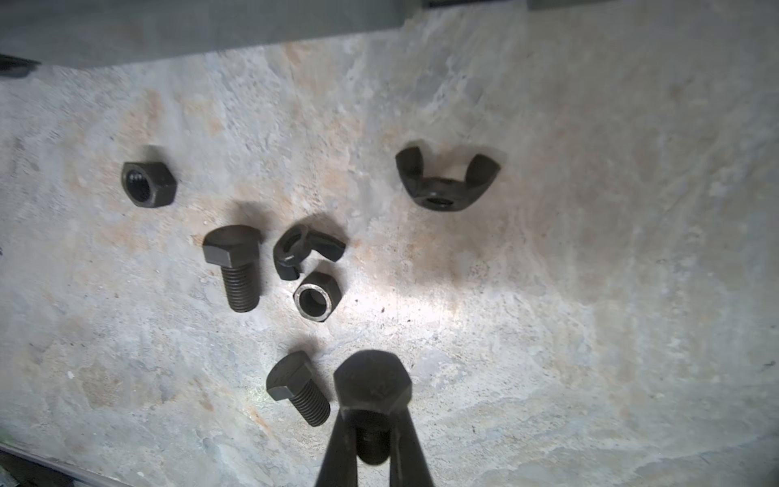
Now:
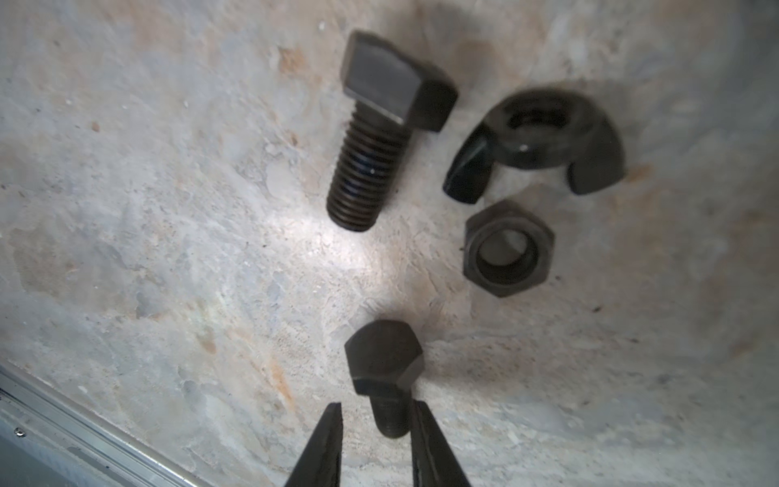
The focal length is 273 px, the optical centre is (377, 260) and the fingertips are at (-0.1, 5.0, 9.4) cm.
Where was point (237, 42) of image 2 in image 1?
[172, 238]
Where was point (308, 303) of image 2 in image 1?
[251, 357]
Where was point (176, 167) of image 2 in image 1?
[161, 303]
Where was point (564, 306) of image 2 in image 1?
[368, 314]
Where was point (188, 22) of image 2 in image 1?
[149, 235]
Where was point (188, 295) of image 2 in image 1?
[188, 376]
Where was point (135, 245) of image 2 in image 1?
[151, 354]
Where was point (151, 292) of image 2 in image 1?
[166, 382]
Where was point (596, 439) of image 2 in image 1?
[432, 386]
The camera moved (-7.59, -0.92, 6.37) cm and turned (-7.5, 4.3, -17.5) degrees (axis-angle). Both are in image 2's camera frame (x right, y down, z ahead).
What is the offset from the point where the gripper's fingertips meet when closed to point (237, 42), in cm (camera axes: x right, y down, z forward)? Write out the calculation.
Match in image 1: (172, 238)
Lens distortion: small, but non-square pixels can throw off triangulation
Depth ≈ 7.9 cm
Right of the camera ≈ -4.0 cm
Down from the camera ≈ -5.9 cm
From the fingertips = (right, down, depth) - fingertips = (-4.0, -5.9, 7.9) - (-0.1, 5.0, 9.4) = (-3.9, -10.9, -1.5) cm
Between the fingers? no
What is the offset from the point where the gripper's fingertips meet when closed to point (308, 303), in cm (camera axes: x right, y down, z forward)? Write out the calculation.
Match in image 1: (251, 357)
Lens distortion: small
With the camera's turn undone = (251, 357) rotated by (7.5, -4.3, 17.5) degrees = (211, 277)
Disparity in x = 211 - 308 = -97 px
Pixels from centre = 211 - 377 = -166 px
Depth = (focal length × move right - pixels from centre × move ahead) / disparity = (273 × (-7.59) - (-166) × 6.37) / (-97) = (-2072.07 - (-1057.42)) / (-97) = -1014.65 / (-97) = 10.5 cm
Right of the camera = (x - centre x) × depth / focal length = (308 - 377) × 10.5 / 273 = -2.7 cm
Down from the camera = (y - centre y) × depth / focal length = (303 - 260) × 10.5 / 273 = 1.7 cm
From the fingertips = (right, down, depth) - fingertips = (-2.7, 1.7, 10.5) - (-0.1, 5.0, 9.4) = (-2.6, -3.3, 1.1) cm
Between the fingers? no
